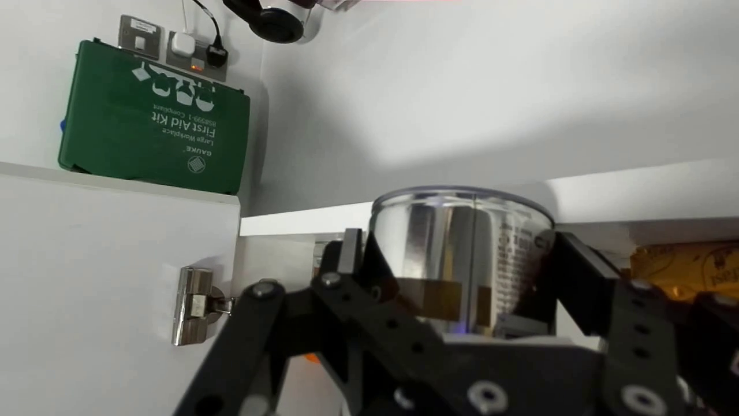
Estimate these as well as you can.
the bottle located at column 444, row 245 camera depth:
0.135 meters.
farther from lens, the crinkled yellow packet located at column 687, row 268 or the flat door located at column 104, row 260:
The flat door.
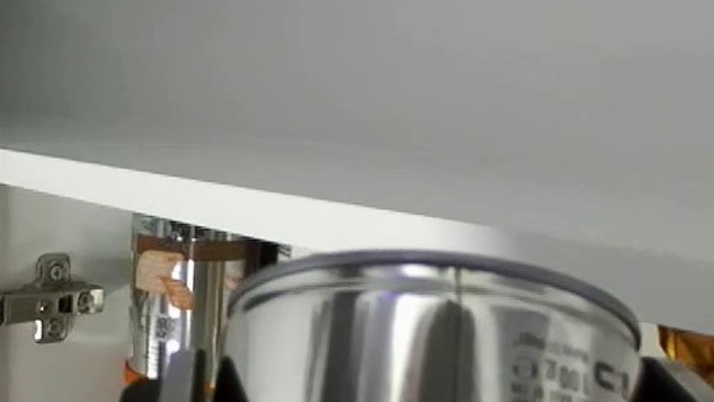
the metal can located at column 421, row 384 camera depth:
0.134 meters.
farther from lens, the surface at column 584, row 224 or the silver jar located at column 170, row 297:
The silver jar located at column 170, row 297.
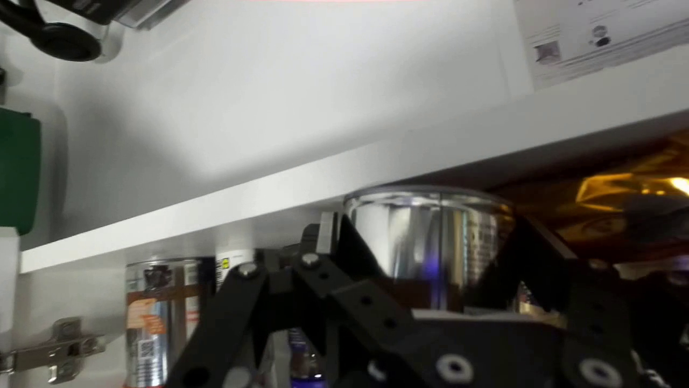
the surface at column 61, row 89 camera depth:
0.912 meters.
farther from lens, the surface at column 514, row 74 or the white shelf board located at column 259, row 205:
The surface at column 514, row 74.
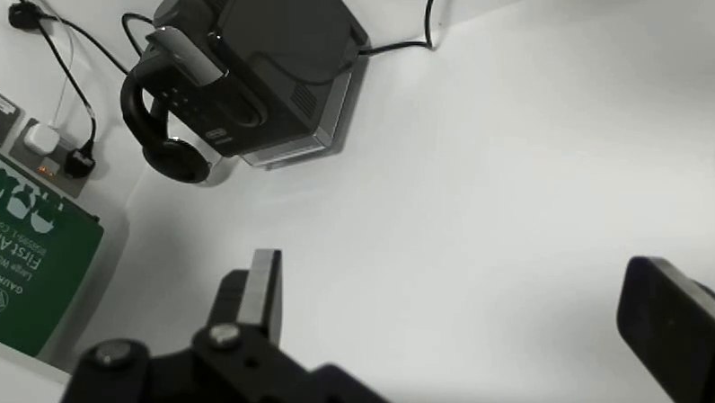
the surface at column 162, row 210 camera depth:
1.099 meters.
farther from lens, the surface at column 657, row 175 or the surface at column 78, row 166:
The surface at column 78, row 166.
